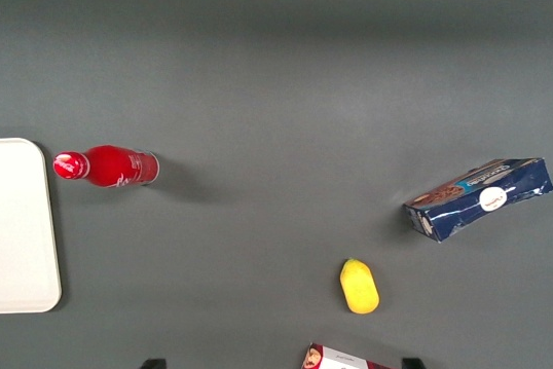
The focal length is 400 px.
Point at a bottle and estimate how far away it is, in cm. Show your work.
Pixel: (107, 167)
Opposite edges: (106, 145), (106, 186)
Size in pixels = 186 - 145 = 41 px
Actual size ≈ 4.6 cm
Depth = focal length · actual size / size in pixels = 400 · 4.6 / 41 = 44.9 cm
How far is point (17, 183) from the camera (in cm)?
59.0
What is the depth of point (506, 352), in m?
0.625
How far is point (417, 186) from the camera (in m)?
0.590
